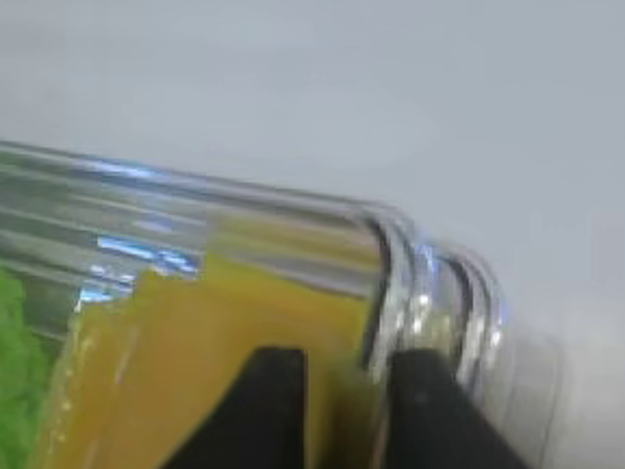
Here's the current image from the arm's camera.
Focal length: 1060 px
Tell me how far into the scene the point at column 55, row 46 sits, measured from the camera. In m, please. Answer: 0.275
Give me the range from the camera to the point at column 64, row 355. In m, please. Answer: 0.204
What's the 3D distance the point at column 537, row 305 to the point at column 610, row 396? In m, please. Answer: 0.021
